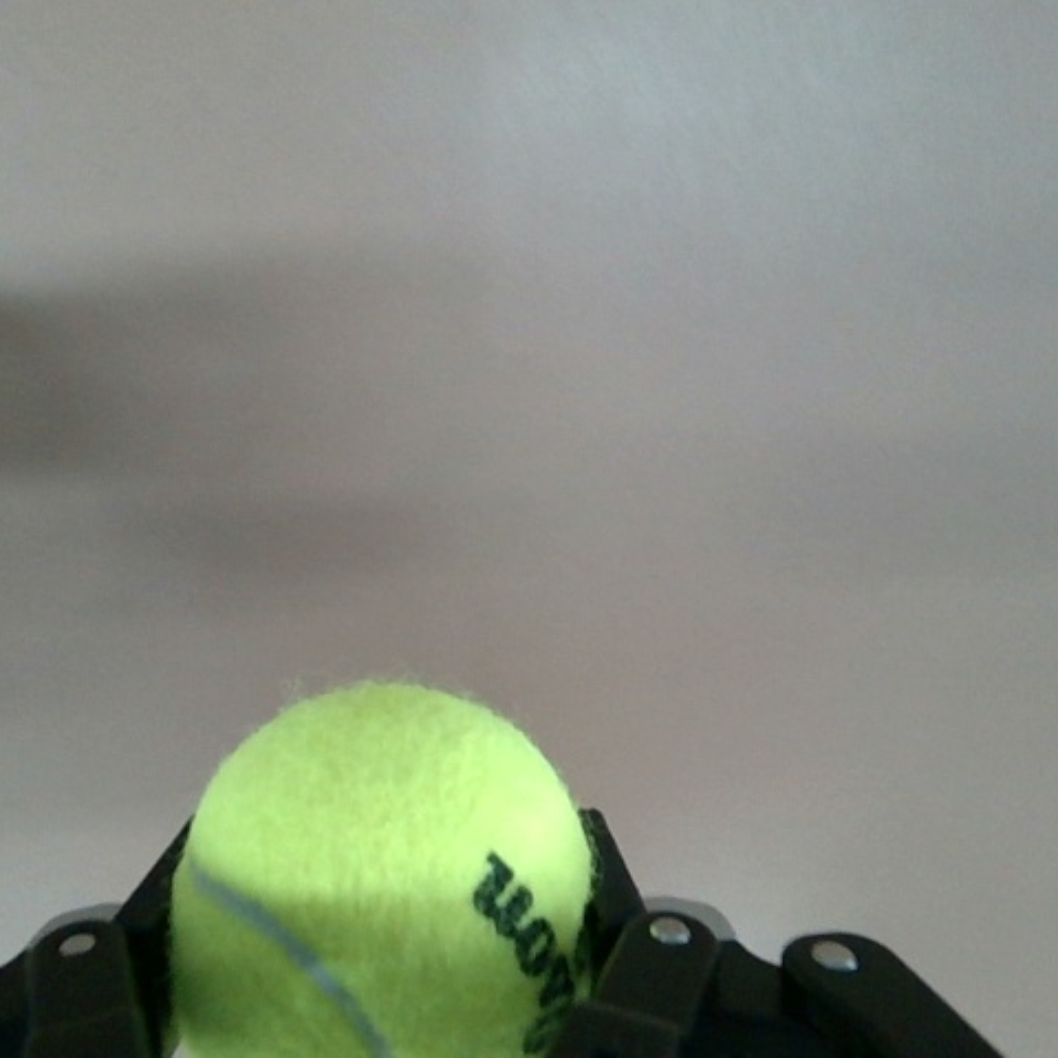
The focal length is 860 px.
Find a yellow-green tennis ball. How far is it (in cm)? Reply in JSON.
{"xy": [386, 871], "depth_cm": 10.9}
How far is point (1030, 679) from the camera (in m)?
0.44
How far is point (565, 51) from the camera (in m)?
0.33
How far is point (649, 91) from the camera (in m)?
0.34
